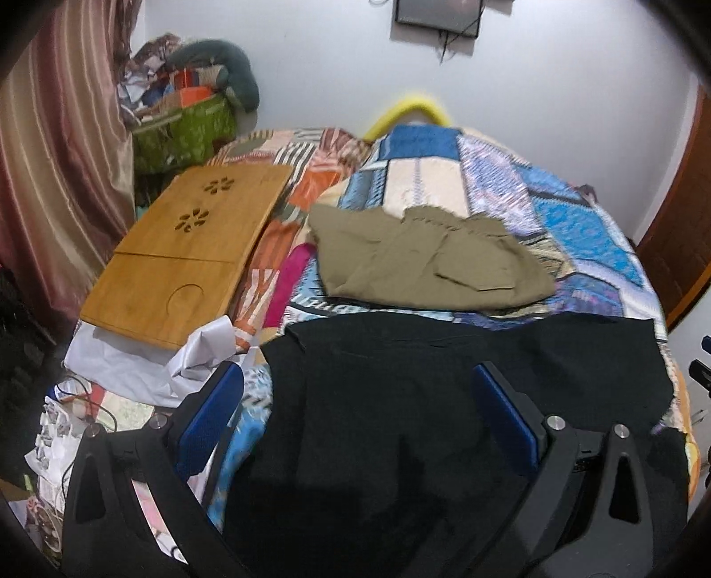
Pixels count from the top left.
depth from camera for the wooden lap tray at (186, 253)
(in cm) 40.4 cm
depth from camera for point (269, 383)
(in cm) 21.3 cm
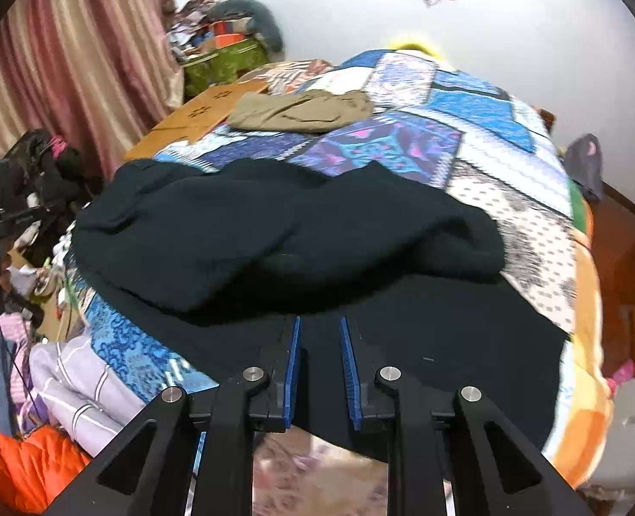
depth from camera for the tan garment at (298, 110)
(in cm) 49.7 cm
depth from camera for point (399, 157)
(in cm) 35.2 cm
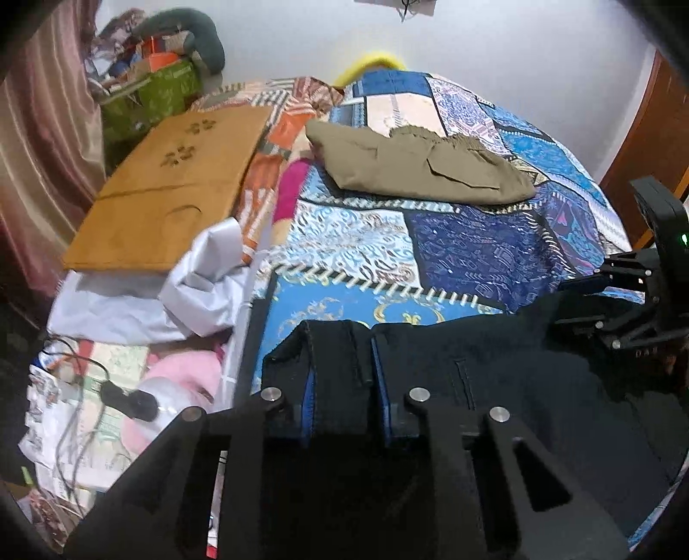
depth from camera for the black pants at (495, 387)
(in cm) 12.4 cm
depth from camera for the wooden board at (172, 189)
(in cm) 34.7 cm
